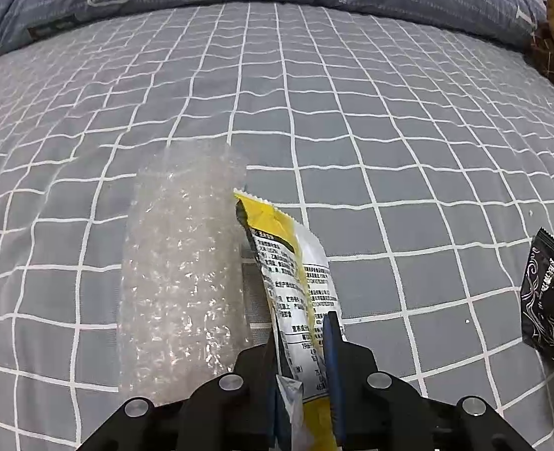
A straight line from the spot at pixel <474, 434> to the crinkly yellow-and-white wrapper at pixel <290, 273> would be 0.084 meters long.
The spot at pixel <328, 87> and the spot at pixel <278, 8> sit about 0.333 meters from each other.
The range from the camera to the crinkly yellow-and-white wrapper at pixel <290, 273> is 0.115 meters.
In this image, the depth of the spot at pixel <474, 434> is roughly 0.046 meters.
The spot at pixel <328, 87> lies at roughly 0.296 meters from the camera.
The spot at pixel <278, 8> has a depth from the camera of 0.481 meters.
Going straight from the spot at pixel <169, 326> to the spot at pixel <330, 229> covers 0.111 meters.
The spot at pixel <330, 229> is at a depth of 0.188 meters.
